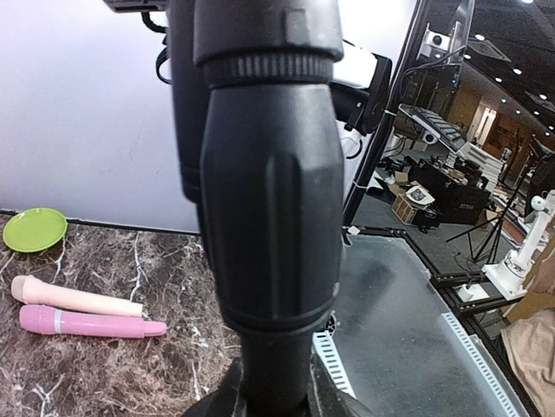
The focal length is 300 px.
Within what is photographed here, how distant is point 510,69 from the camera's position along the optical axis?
10.059 ft

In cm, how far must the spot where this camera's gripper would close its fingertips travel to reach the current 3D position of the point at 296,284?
5.6

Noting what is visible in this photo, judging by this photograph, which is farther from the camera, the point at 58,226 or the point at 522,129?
the point at 522,129

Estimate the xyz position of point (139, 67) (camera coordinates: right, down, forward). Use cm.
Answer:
(-25.8, -28.0, 50.1)

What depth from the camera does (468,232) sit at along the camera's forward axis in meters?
3.009

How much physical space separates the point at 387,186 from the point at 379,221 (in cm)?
81.4

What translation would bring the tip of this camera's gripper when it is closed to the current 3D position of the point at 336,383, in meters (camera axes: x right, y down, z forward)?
(0.105, 0.224, 0.322)

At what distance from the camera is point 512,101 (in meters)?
3.252

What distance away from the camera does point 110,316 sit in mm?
384

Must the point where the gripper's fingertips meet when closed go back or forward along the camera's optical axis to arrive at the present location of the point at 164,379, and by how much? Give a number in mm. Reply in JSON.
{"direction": "forward", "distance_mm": 264}

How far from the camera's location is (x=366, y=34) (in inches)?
21.61

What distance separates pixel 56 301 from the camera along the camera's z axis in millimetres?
370

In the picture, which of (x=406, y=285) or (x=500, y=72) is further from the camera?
(x=500, y=72)

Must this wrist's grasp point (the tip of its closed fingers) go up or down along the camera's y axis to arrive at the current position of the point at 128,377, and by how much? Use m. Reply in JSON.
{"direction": "down", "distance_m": 0.180}

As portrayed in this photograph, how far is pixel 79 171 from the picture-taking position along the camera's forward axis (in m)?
0.579

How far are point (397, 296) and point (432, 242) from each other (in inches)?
96.26

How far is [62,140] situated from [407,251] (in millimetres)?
964

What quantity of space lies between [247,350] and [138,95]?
0.597m

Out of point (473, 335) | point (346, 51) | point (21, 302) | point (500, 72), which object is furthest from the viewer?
point (500, 72)

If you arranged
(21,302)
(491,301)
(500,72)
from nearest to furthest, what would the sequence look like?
(21,302) → (491,301) → (500,72)

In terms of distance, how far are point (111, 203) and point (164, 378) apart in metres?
0.442

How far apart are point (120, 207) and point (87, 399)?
0.459 m

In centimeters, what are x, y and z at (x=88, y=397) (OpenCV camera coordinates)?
(-24.3, 25.0, 29.0)

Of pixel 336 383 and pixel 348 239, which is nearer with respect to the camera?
pixel 336 383

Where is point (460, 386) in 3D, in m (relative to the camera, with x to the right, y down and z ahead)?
(0.378, 0.348, 0.433)

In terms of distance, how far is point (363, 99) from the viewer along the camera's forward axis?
1.311ft

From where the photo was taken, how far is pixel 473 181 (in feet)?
10.266
